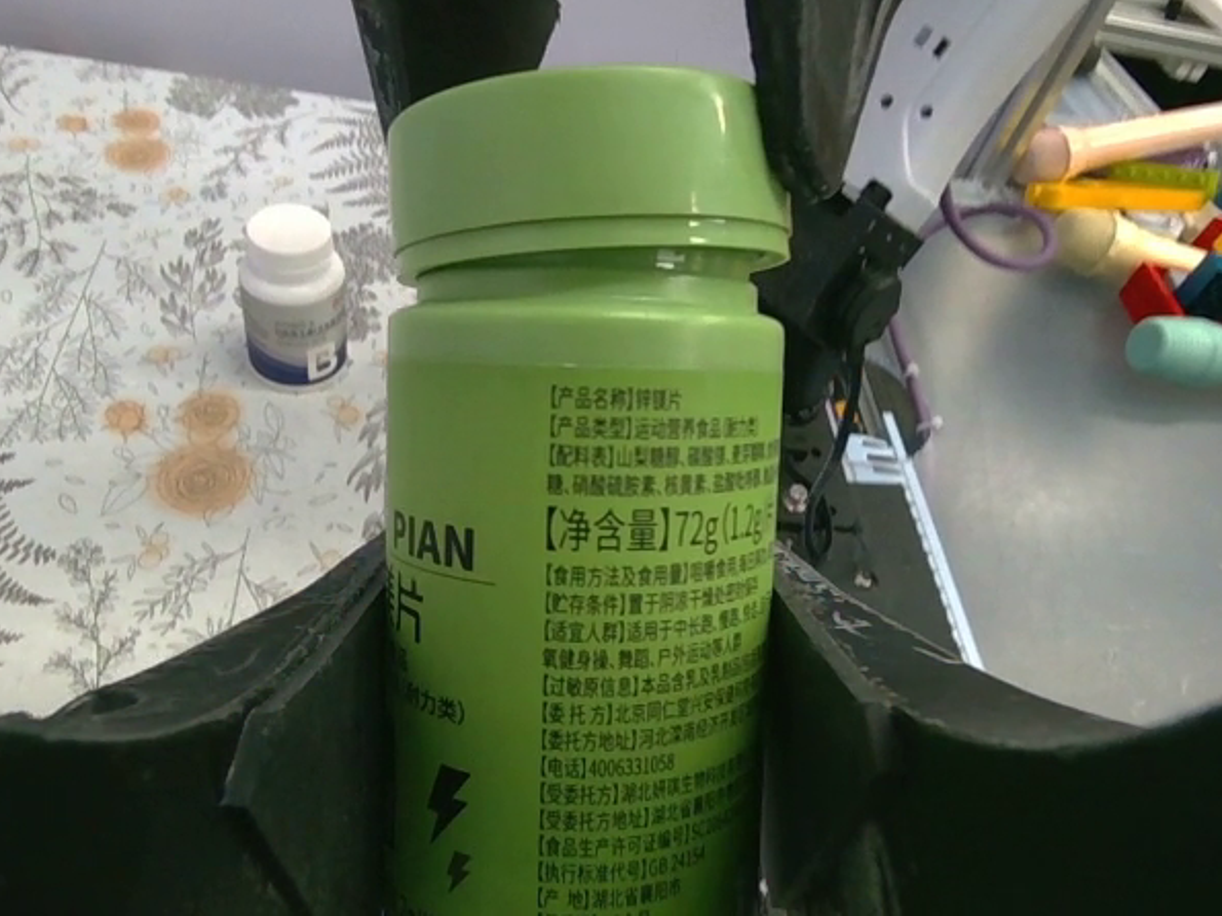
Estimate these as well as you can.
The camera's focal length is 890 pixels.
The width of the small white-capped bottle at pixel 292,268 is 5 centimetres.
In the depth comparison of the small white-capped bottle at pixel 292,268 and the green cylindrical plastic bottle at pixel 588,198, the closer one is the green cylindrical plastic bottle.
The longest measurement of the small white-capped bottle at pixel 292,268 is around 9 centimetres.
